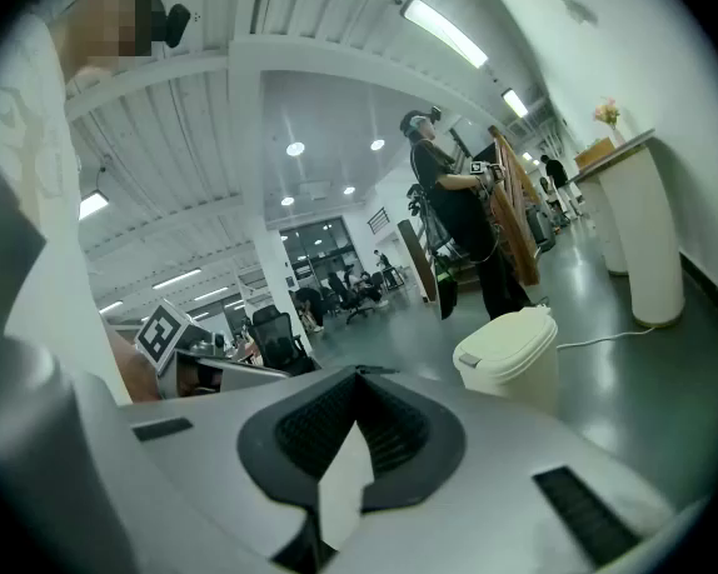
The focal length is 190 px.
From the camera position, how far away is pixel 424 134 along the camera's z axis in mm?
879

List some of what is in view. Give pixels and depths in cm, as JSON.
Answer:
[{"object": "bin", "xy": [512, 354], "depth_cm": 36.8}]

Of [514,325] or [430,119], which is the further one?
[430,119]

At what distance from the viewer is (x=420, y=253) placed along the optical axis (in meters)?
2.81

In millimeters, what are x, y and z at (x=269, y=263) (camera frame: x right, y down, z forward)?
(-1401, -360, 2772)

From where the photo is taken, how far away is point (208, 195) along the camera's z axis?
206.9 centimetres

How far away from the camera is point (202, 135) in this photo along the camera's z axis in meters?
1.21

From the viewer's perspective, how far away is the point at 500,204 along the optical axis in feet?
4.99

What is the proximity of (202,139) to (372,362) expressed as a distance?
293.9cm

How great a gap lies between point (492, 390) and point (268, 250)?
3.10 meters

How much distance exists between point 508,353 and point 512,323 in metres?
0.17

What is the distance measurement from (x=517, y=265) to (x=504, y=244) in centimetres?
68.7

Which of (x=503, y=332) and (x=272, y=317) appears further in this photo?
(x=272, y=317)

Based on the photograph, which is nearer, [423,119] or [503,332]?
[503,332]

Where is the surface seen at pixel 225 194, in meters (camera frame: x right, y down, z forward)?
(-1.982, -1.347, 2.254)

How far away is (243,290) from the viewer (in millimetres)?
2817

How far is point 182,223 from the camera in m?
2.03

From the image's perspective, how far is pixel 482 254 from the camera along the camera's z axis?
2.903 feet
